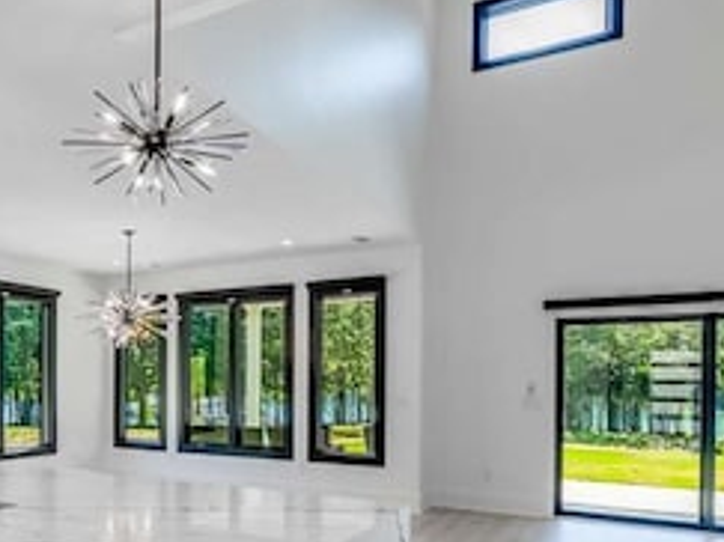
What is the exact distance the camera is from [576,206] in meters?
7.42

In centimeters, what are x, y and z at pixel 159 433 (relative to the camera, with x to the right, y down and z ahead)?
(-256, 205, 794)

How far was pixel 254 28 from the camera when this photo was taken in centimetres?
346

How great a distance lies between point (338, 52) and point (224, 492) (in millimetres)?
3167

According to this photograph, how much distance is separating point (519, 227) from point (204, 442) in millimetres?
4161

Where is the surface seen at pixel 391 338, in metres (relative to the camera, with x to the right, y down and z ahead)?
(0.21, 0.76, 7.21)

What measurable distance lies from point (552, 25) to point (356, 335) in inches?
145

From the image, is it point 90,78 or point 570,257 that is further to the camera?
point 570,257

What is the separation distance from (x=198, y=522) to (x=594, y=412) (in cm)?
585

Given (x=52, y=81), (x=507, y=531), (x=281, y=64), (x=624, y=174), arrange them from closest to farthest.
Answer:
(x=52, y=81), (x=281, y=64), (x=507, y=531), (x=624, y=174)

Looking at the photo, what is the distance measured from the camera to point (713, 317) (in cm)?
694

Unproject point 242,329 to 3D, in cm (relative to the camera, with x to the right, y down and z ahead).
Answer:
(-147, 73, 789)

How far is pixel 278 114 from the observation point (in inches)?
151

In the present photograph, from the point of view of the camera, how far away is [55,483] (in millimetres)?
2464

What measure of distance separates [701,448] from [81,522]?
248 inches

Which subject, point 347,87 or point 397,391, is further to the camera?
point 397,391

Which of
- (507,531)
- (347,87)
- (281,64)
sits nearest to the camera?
(281,64)

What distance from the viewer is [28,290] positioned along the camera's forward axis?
7061 millimetres

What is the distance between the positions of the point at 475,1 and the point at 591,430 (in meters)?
4.60

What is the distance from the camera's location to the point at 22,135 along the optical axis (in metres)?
3.59

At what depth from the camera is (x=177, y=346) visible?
317 inches

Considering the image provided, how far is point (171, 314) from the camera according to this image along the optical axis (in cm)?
801

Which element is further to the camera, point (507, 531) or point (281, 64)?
point (507, 531)
